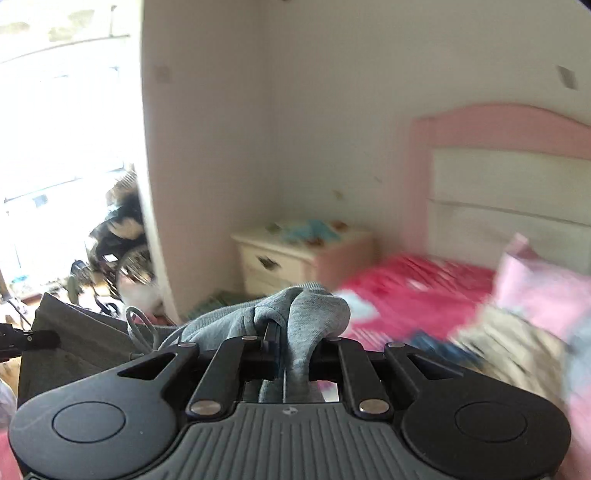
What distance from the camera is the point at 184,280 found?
4.456 ft

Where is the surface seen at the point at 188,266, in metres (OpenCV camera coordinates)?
(-0.535, 0.131, 1.360)

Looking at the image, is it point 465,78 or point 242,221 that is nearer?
point 465,78

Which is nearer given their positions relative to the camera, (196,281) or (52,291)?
(196,281)

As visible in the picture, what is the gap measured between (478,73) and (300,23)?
100.7 cm

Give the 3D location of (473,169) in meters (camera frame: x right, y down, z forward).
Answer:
(0.569, -0.233, 0.774)

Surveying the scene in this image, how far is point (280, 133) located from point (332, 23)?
702 millimetres

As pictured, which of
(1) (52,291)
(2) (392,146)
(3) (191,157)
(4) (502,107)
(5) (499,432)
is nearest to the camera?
(5) (499,432)

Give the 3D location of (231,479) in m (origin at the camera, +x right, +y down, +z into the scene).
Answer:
(-0.011, 0.039, 0.034)

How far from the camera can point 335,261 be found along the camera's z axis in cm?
103.3

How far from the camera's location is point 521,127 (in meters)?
0.621

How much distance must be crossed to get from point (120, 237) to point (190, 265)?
1.811 feet

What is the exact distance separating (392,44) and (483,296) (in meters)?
1.005

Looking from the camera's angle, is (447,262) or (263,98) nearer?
(447,262)

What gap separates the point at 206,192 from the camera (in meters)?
1.375

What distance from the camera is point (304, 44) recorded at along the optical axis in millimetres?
1272

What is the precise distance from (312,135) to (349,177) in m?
0.315

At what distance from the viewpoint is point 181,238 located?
1325mm

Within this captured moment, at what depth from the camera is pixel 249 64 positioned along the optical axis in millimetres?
1411

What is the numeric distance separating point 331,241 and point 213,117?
0.888 metres

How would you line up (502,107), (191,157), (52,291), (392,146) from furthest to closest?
(52,291)
(191,157)
(392,146)
(502,107)

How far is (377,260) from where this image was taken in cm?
120.1

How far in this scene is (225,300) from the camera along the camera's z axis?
1272 millimetres
